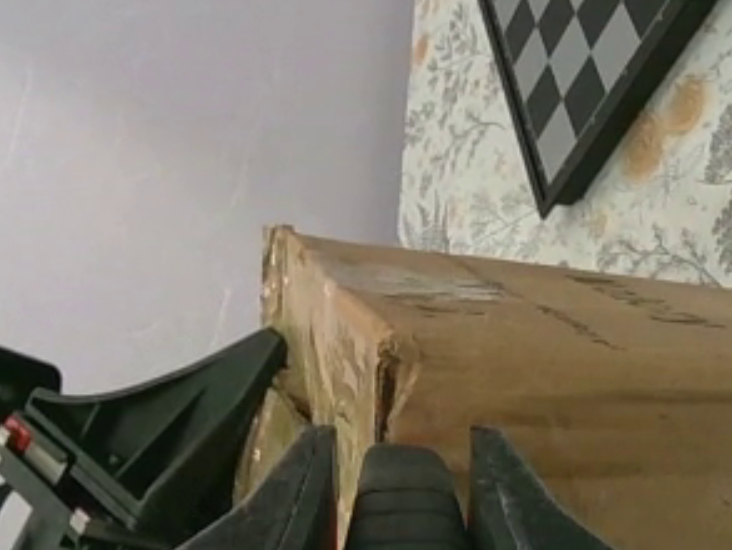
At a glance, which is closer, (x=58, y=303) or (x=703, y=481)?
(x=703, y=481)

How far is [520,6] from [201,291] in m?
0.377

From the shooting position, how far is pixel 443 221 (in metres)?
0.786

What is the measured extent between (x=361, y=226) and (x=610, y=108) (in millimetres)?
418

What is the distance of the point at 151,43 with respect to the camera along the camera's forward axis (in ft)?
2.886

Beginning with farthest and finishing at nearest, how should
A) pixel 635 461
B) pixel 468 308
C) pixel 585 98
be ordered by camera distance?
pixel 585 98
pixel 468 308
pixel 635 461

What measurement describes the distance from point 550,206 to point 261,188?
377 mm

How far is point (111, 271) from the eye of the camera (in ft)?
2.760

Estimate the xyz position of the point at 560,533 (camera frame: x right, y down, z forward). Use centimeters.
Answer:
(2.0, 2.7, 9.9)

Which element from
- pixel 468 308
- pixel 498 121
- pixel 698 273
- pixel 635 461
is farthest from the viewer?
pixel 498 121

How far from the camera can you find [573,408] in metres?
0.218

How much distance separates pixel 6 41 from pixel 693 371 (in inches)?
29.43

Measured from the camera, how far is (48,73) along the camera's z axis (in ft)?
2.781

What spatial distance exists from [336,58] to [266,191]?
14.7 centimetres

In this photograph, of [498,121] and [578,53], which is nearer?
[578,53]

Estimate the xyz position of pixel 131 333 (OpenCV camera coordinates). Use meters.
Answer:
(-0.198, 0.050, 0.840)

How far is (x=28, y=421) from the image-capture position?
1.323 feet

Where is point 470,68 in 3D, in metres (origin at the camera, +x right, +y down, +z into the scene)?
(0.082, -0.160, 0.769)

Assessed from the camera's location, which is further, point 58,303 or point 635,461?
point 58,303

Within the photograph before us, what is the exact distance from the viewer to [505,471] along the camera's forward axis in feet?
0.399

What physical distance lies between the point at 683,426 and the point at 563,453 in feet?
0.108

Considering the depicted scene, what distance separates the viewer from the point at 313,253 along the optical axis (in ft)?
1.102

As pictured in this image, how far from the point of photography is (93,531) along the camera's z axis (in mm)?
361
